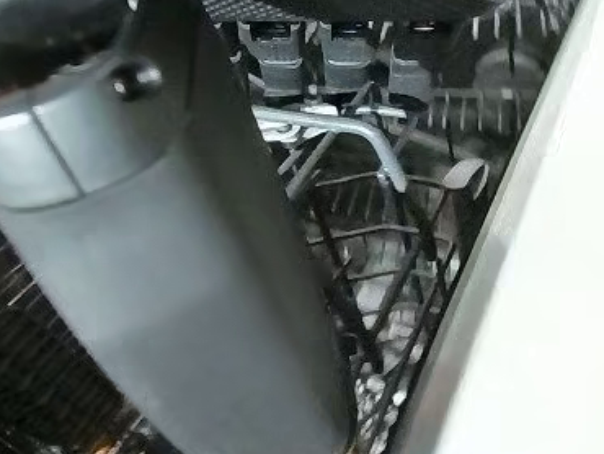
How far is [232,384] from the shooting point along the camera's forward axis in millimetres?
72

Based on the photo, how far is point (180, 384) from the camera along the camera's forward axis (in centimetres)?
7.1

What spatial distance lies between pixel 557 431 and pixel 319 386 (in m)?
0.07

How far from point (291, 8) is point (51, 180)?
42mm

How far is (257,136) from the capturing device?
2.59 inches

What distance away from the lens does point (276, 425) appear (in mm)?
80

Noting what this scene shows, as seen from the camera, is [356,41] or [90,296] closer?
[90,296]

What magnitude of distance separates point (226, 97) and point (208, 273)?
22mm

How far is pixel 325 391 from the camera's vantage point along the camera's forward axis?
0.08 metres

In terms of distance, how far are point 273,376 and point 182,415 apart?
0.01 meters

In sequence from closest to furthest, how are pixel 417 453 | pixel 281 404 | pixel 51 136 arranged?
pixel 51 136, pixel 281 404, pixel 417 453

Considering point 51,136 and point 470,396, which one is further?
point 470,396

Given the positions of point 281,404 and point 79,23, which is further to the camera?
point 281,404

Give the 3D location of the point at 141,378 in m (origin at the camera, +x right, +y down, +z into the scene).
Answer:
(-0.023, 0.021, 0.069)

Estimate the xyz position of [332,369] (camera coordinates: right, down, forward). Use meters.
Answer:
(0.005, 0.023, 0.080)

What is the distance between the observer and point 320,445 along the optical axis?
0.09m

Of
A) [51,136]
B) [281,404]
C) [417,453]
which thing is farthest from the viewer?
[417,453]

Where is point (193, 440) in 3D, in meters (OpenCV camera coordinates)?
(-0.017, 0.034, 0.079)

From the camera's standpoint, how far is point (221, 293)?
6.2cm

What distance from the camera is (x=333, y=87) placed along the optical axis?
6.46 inches

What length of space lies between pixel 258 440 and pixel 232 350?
0.02m

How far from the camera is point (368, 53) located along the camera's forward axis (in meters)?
0.15

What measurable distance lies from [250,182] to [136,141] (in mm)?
18
